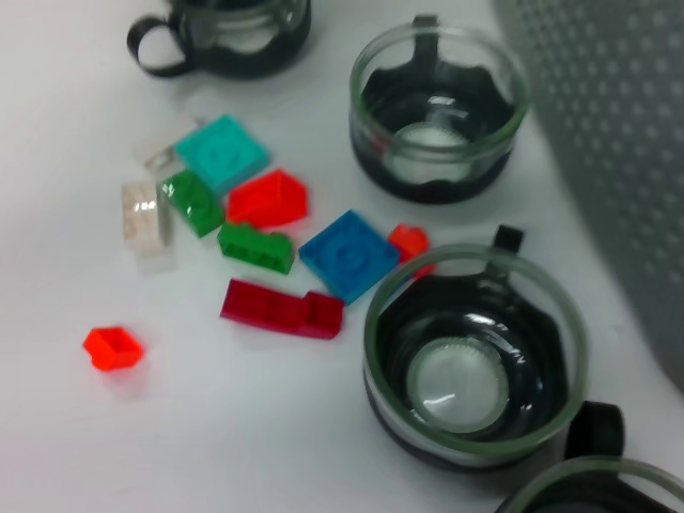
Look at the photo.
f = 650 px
depth reading for the spot at pixel 499,283: 25 centimetres.
front-most of the spot at pixel 452,29, the spot at pixel 509,319: The spot at pixel 509,319.
camera depth of the spot at pixel 158,340: 27 centimetres.
direct distance the spot at pixel 57,453–the spot at pixel 499,283: 18 centimetres.
camera-to-spot at pixel 290,389 distance: 26 centimetres.
3D distance between the spot at pixel 452,29 and the spot at pixel 158,340: 19 centimetres.
depth to the spot at pixel 57,453: 25 centimetres.
